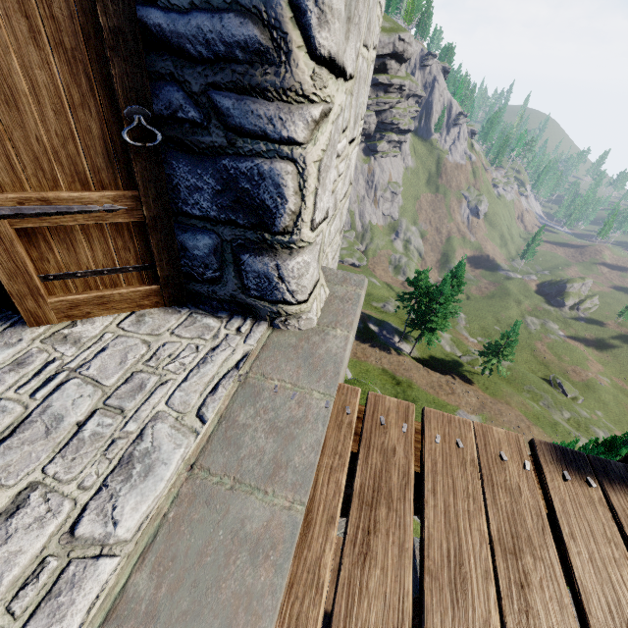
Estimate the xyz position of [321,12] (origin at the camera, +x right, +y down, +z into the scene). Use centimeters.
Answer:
(3, -105, 110)

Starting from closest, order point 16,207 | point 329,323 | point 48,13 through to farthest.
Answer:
point 48,13
point 16,207
point 329,323

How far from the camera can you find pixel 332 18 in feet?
3.68

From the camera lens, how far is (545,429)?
130ft

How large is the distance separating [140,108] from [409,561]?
82.7 inches

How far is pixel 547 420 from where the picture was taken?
41.9 metres

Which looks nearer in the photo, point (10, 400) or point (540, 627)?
point (540, 627)

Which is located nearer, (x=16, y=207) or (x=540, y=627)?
(x=540, y=627)

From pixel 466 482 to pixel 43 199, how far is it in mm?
2279

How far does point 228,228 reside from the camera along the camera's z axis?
5.42ft

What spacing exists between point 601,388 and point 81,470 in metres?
74.5

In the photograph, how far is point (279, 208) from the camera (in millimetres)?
1522

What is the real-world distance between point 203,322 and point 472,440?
1.62 meters

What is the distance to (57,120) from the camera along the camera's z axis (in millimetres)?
1304

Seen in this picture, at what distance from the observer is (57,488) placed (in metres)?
1.16

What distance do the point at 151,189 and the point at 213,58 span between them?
2.16 ft

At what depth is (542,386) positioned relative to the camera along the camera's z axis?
49781 mm

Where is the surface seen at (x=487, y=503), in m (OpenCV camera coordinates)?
(0.73, 0.80, 1.33)

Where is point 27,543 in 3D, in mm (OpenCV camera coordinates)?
(-938, 751, 1029)

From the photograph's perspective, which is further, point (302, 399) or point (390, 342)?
point (390, 342)

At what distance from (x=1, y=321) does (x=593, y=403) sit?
68985 millimetres

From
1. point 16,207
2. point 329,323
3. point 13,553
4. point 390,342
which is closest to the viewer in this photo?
point 13,553

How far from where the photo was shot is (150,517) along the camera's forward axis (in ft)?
3.71
